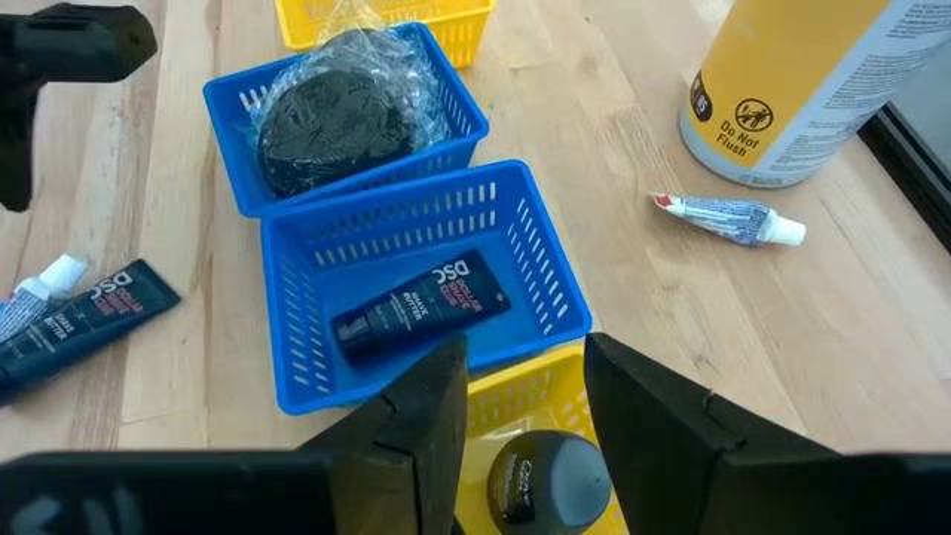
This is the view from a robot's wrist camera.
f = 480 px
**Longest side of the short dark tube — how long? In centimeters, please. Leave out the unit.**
10.0

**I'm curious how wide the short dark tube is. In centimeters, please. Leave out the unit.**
3.4

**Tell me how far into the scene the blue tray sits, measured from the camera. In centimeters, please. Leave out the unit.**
31.1

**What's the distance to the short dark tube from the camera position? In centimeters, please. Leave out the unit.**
27.5

